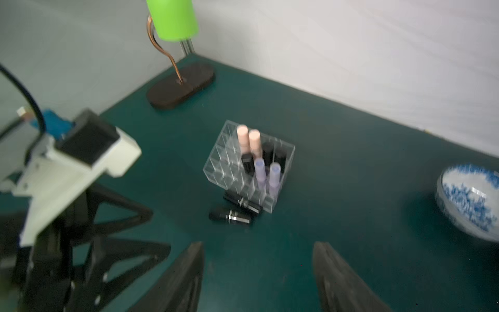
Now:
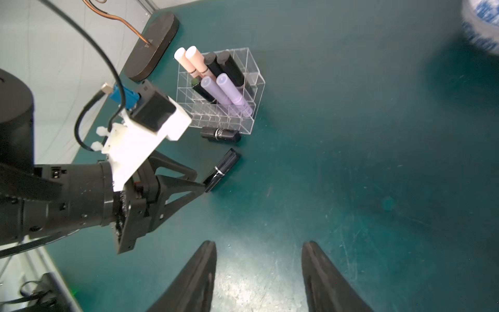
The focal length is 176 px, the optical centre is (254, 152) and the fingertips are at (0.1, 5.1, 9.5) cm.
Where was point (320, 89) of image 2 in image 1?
[335, 195]
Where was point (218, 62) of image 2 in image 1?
[275, 154]
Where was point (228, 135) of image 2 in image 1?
[254, 208]
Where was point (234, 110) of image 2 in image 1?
[265, 188]
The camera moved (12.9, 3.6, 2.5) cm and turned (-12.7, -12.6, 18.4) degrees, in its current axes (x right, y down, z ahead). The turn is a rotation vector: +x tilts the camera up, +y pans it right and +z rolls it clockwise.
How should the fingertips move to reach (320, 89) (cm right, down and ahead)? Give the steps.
Same point in image 1: (335, 195)
Lens distortion: small
With the camera's turn undone = (335, 195) rotated by (12.7, 12.6, -18.4) degrees = (391, 121)
Parallax in x = 391 - 320 = 71 px
Pixels from centre = 391 - 254 = 137 px
Depth = (focal length · move right - pixels from centre · move ahead) / parallax = (176 · 12.9 - 137 · 2.5) / 71 = (2270.4 - 342.5) / 71 = 1927.9 / 71 = 27.2 cm
Right of the camera ≈ 10.2 cm
Down from the camera ≈ -9.1 cm
From the fingertips = (right, down, depth) - fingertips = (10.2, -9.1, 27.2) - (0.1, 5.1, 9.5) = (10.1, -14.2, 17.7) cm
Between the fingers? no
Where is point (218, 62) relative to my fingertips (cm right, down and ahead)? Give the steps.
Same point in image 1: (275, 154)
Lens distortion: small
With the camera's turn undone = (275, 154) rotated by (12.7, 12.6, -18.4) degrees = (310, 100)
Parallax in x = 310 - 218 = 92 px
Pixels from centre = 310 - 254 = 56 px
Depth = (focal length · move right - pixels from centre · move ahead) / parallax = (176 · 12.9 - 56 · 2.5) / 92 = (2270.4 - 140) / 92 = 2130.4 / 92 = 23.2 cm
Right of the camera ≈ -4.8 cm
Down from the camera ≈ -11.1 cm
From the fingertips = (right, down, depth) - fingertips = (-4.8, -11.1, 23.2) - (0.1, 5.1, 9.5) = (-4.9, -16.2, 13.7) cm
Between the fingers? no
